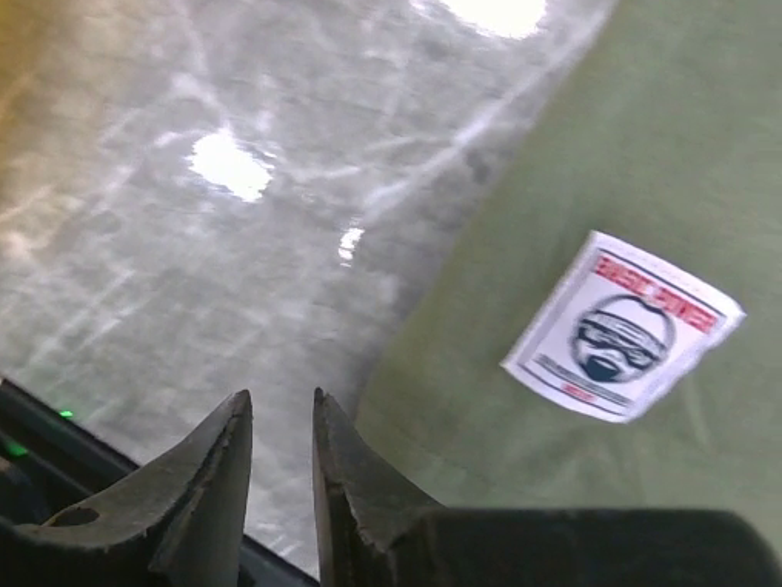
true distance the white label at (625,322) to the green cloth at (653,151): 42 mm.
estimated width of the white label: 38 mm.
